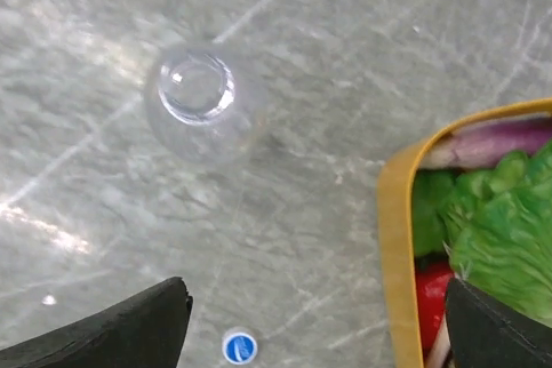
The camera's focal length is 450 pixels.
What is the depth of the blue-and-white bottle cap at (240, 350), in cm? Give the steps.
Actual size ≈ 3.1 cm
Edge pixels: (240, 328), (240, 364)
Size in the image = 364 − 328 = 36 px
Distance = focal length × actual size ÷ size in the image = 450 × 3.1 ÷ 36 = 38.8 cm
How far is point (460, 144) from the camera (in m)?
0.33
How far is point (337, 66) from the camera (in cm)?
39.3
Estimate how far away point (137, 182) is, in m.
0.37
